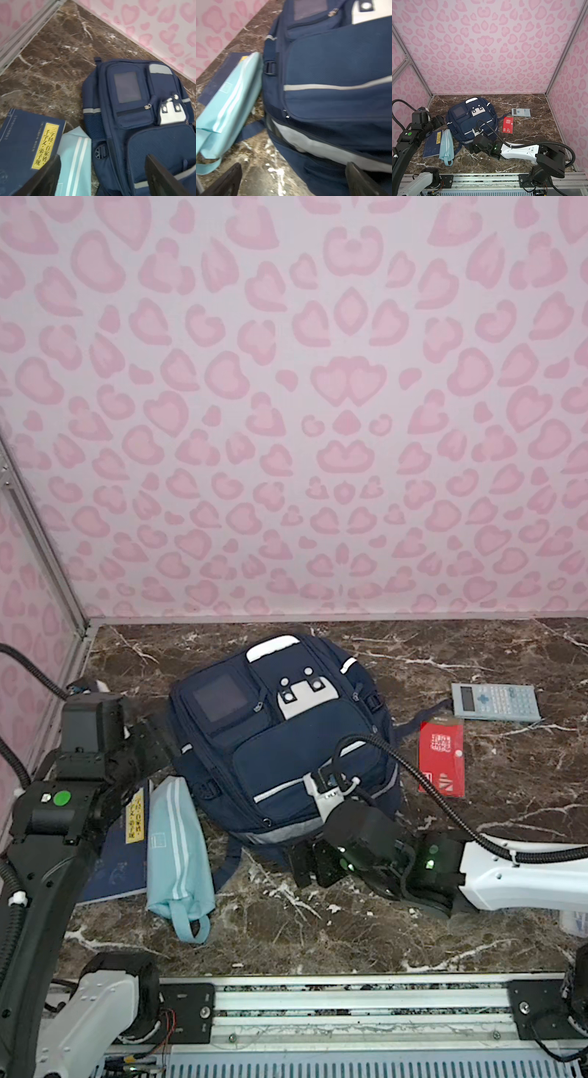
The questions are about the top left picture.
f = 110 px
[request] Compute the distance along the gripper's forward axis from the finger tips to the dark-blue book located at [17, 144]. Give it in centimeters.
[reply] Approx. 10.8 cm.
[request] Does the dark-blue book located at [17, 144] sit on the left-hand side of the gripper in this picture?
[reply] Yep.
